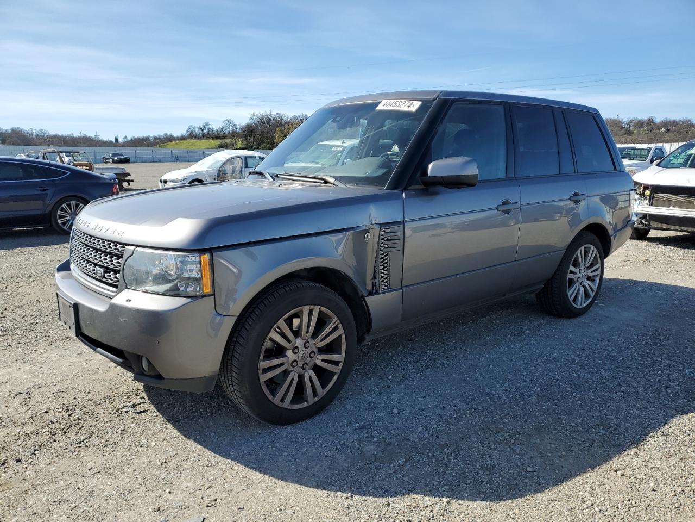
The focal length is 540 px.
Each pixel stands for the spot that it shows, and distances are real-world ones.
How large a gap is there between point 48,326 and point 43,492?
8.88 ft

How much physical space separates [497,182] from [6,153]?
191 feet

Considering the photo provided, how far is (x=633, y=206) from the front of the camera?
5.73 metres

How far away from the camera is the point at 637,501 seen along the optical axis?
2598 millimetres

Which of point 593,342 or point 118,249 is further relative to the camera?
point 593,342

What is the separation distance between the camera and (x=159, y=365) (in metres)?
2.80

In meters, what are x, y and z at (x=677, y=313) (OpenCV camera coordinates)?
(3.31, 0.53, 5.45)

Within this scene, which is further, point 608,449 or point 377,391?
point 377,391

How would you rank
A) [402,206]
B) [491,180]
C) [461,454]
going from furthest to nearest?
[491,180], [402,206], [461,454]

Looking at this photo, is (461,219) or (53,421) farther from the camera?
(461,219)

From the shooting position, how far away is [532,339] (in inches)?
185

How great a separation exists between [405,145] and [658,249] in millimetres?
7178

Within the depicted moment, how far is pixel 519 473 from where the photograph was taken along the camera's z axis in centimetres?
279

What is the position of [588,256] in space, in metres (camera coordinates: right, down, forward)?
(2.34, -0.04, 5.29)

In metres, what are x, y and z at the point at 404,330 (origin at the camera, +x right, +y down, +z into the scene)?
(0.40, 0.49, 3.82)

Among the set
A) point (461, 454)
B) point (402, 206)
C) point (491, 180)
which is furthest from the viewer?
point (491, 180)

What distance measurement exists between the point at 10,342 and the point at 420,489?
3709 mm

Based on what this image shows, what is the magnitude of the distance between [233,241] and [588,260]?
3.86 meters

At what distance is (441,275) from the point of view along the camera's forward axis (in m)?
3.83

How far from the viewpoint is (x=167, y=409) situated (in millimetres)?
3426

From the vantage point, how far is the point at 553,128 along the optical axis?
16.1 ft

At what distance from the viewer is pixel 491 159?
14.0ft

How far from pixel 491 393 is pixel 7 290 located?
5577mm
